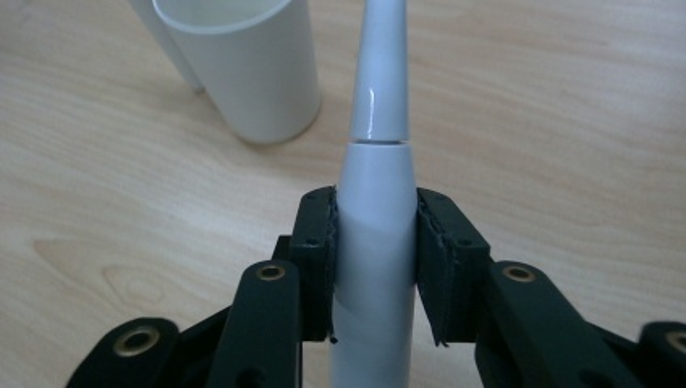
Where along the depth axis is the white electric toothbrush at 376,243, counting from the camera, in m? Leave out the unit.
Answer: 0.088
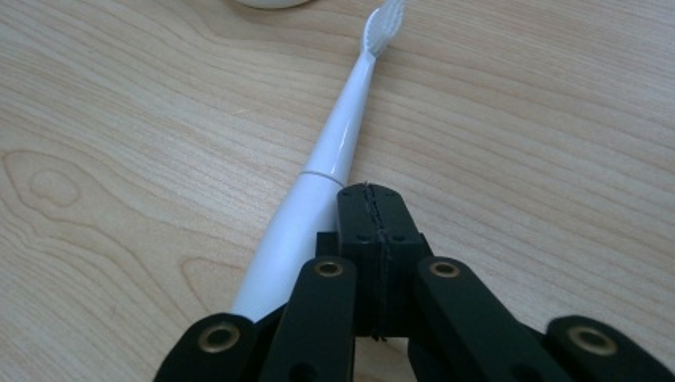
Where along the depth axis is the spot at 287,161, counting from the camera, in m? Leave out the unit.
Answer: 0.132
